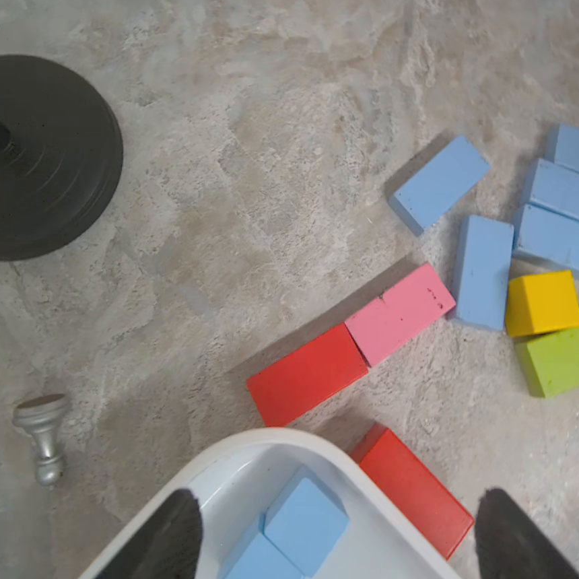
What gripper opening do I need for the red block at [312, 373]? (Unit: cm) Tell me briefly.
The breadth of the red block at [312, 373] is about 2.8 cm.

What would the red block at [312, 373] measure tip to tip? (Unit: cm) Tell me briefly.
The estimated length of the red block at [312, 373] is 5.8 cm.

